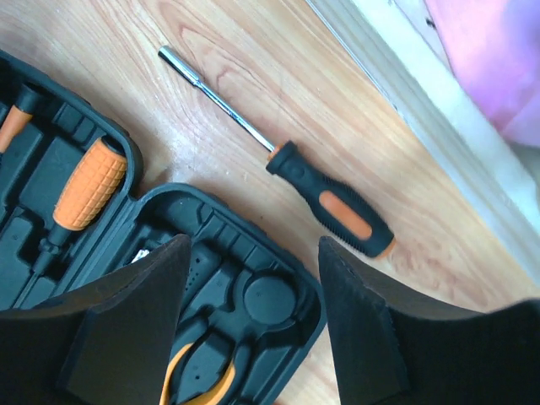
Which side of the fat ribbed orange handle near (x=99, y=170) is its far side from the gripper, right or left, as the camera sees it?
Left
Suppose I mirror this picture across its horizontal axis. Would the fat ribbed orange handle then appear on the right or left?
Left
